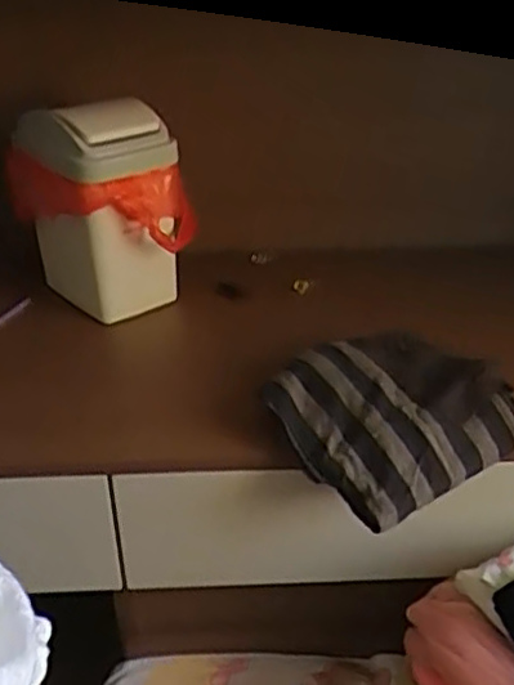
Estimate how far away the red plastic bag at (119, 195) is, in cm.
110.5
